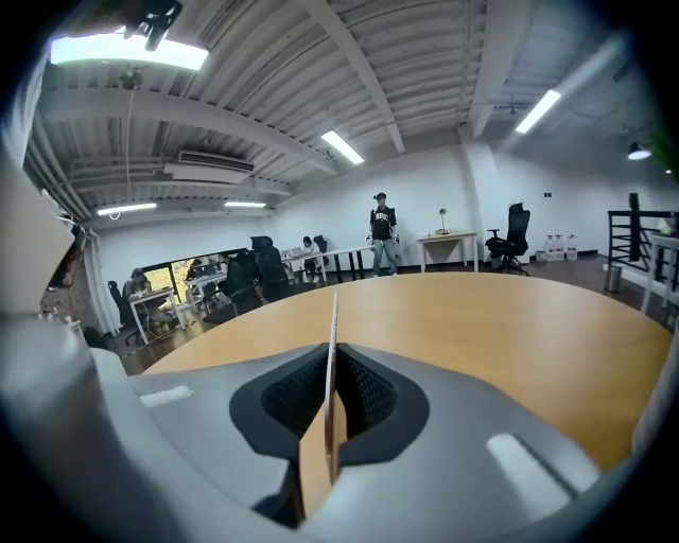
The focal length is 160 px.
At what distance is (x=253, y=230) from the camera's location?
5.648 metres

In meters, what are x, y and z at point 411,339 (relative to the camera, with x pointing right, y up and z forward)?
(0.130, -0.129, 0.256)

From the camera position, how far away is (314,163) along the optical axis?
128.26 inches

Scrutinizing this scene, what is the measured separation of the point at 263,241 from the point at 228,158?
2.058 meters

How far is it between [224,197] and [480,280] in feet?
20.105

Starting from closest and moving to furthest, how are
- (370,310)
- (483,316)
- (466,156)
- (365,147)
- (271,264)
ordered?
(483,316), (370,310), (271,264), (466,156), (365,147)

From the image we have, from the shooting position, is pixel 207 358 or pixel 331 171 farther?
pixel 331 171

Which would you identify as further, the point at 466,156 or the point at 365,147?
the point at 365,147

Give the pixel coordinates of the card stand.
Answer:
(332, 349)

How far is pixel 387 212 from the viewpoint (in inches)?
118.93

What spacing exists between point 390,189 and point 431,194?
3.063ft

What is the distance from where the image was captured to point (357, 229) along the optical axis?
13.646 ft

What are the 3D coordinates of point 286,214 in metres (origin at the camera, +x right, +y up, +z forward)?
(-1.745, 1.806, 5.251)

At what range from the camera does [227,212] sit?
4.350 meters

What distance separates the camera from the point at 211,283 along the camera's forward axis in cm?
348.4

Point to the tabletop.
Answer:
[500, 317]

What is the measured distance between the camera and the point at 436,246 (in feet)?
10.689

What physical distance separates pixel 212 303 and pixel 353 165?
5306mm

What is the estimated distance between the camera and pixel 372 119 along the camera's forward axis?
2.286 meters
